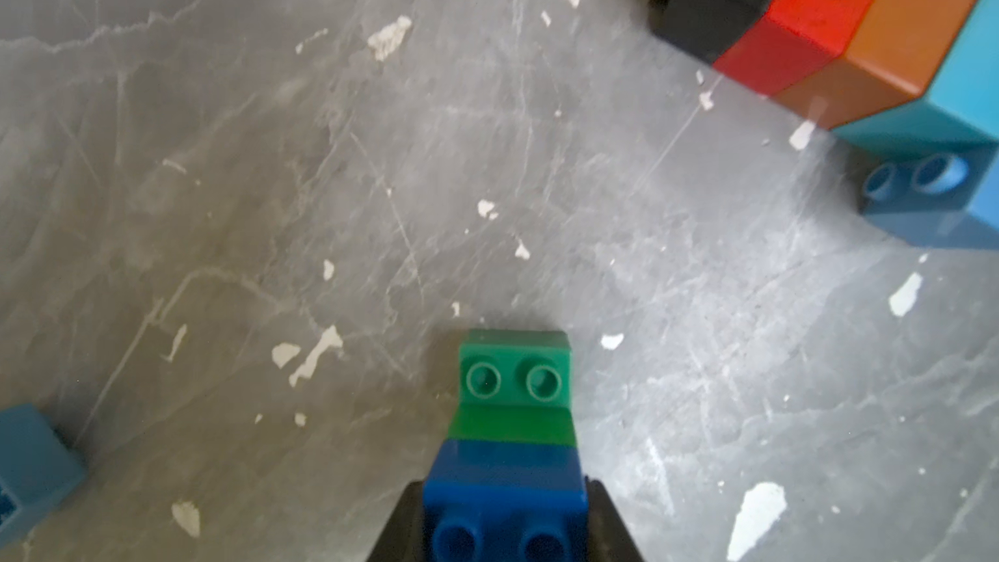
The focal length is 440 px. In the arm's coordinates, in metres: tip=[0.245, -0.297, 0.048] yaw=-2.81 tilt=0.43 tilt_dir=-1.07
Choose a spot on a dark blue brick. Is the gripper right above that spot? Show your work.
Dark blue brick: at (503, 557)
Going straight down, the gripper lands at: (493, 507)
Offset right in the image ≈ 0.003 m
Offset up in the image ≈ -0.001 m
Image right, in the arm's axes = (cos(yaw), sin(yaw)) = (cos(-2.81), sin(-2.81)) = (-0.946, -0.326)
Image up, in the arm's axes = (-sin(yaw), cos(yaw)) = (0.326, -0.946)
Move = offset right · image right + offset up · image up = 0.003 · (-0.946, -0.326) + (-0.001) · (0.326, -0.946) = (-0.003, 0.000) m
Target = tip + move = (0.245, -0.297) + (-0.003, 0.000) = (0.242, -0.297) m
Distance to move = √((-0.003)² + 0.000²) = 0.003 m
Lined up (within 0.02 m)? 0.003 < 0.02, so yes
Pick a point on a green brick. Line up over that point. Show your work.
Green brick: at (514, 382)
Going straight down, the gripper lands at: (493, 507)
Offset right in the image ≈ 0.003 m
Offset up in the image ≈ 0.019 m
Image right, in the arm's axes = (cos(yaw), sin(yaw)) = (cos(-2.81), sin(-2.81)) = (-0.946, -0.326)
Image up, in the arm's axes = (-sin(yaw), cos(yaw)) = (0.326, -0.946)
Move = offset right · image right + offset up · image up = 0.003 · (-0.946, -0.326) + 0.019 · (0.326, -0.946) = (0.003, -0.019) m
Target = tip + move = (0.245, -0.297) + (0.003, -0.019) = (0.248, -0.316) m
Distance to move = √(0.003² + (-0.019)²) = 0.019 m
Already lined up (within 0.02 m)? 0.019 < 0.02, so yes
